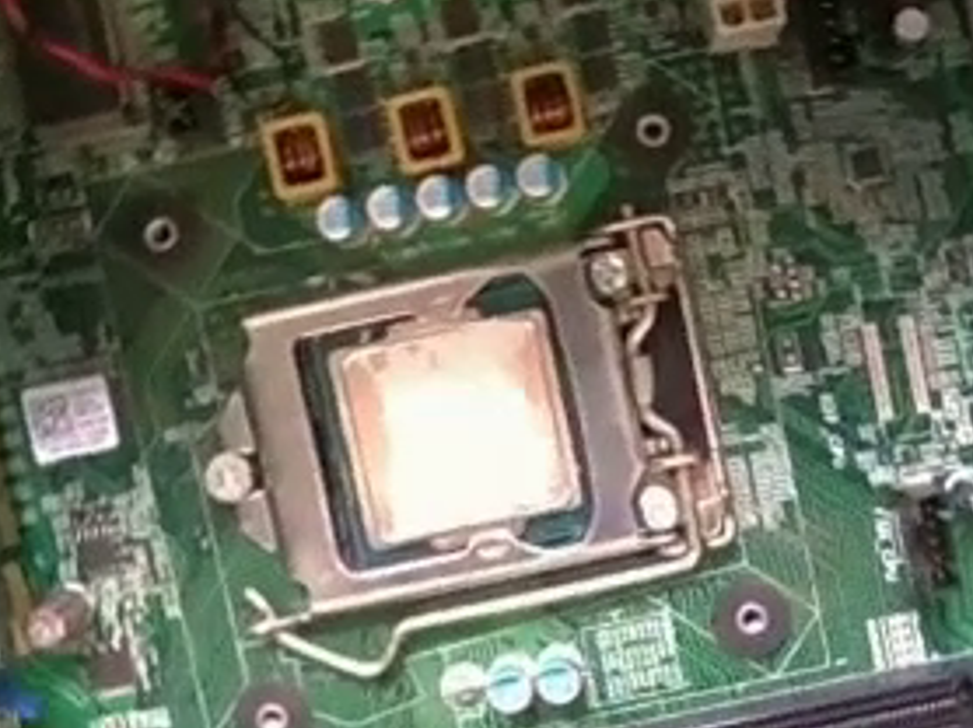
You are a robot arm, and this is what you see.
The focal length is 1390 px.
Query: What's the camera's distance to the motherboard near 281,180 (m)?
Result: 0.200 m.
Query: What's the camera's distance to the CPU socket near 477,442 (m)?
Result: 0.204 m.
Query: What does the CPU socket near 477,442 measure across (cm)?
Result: 5.1 cm.
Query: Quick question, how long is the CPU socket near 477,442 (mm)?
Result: 72 mm.
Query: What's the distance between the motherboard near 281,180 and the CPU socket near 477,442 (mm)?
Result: 47 mm.
